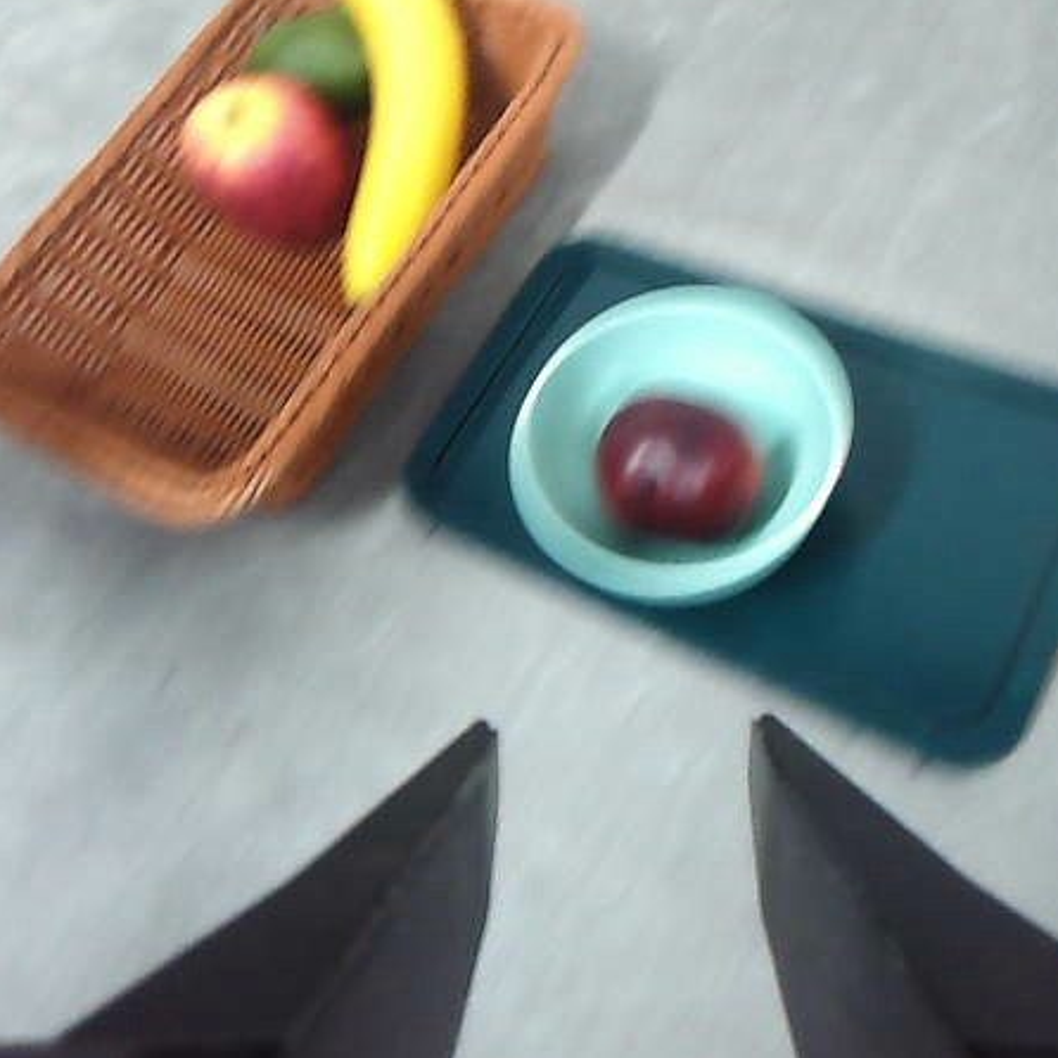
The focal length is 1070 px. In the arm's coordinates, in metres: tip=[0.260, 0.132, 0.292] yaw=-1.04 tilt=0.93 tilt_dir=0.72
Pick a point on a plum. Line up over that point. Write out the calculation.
Plum: at (677, 468)
Spot straight below the gripper: (814, 1003)
Error right in the image ≈ -0.028 m
Error up in the image ≈ 0.165 m
Image right, in the arm's axes = (cos(yaw), sin(yaw)) = (cos(-1.04), sin(-1.04)) = (0.506, -0.862)
Image up, in the arm's axes = (-sin(yaw), cos(yaw)) = (0.862, 0.506)
Move = error right × image right + error up × image up = -0.028 × (0.506, -0.862) + 0.165 × (0.862, 0.506) = (0.128, 0.108) m
New position = tip + move = (0.260, 0.132) + (0.128, 0.108) = (0.388, 0.240) m
Distance to move = √(0.128² + 0.108²) = 0.167 m
Lined up before moving (within 0.02 m)? 0.167 ≥ 0.02, so no
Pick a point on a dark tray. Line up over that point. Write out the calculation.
Dark tray: at (983, 549)
Spot straight below the gripper: (814, 1003)
Error right in the image ≈ 0.076 m
Error up in the image ≈ 0.151 m
Image right, in the arm's axes = (cos(yaw), sin(yaw)) = (cos(-1.04), sin(-1.04)) = (0.506, -0.862)
Image up, in the arm's axes = (-sin(yaw), cos(yaw)) = (0.862, 0.506)
Move = error right × image right + error up × image up = 0.076 × (0.506, -0.862) + 0.151 × (0.862, 0.506) = (0.169, 0.011) m
New position = tip + move = (0.260, 0.132) + (0.169, 0.011) = (0.429, 0.143) m
Distance to move = √(0.169² + 0.011²) = 0.169 m
Lined up before moving (within 0.02 m)? 0.169 ≥ 0.02, so no
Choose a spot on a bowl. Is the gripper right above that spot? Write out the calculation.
Bowl: at (553, 442)
Spot straight below the gripper: (814, 1003)
Error right in the image ≈ -0.078 m
Error up in the image ≈ 0.191 m
Image right, in the arm's axes = (cos(yaw), sin(yaw)) = (cos(-1.04), sin(-1.04)) = (0.506, -0.862)
Image up, in the arm's axes = (-sin(yaw), cos(yaw)) = (0.862, 0.506)
Move = error right × image right + error up × image up = -0.078 × (0.506, -0.862) + 0.191 × (0.862, 0.506) = (0.125, 0.164) m
New position = tip + move = (0.260, 0.132) + (0.125, 0.164) = (0.385, 0.296) m
Distance to move = √(0.125² + 0.164²) = 0.206 m
Lined up (within 0.02 m)? 0.206 ≥ 0.02, so no
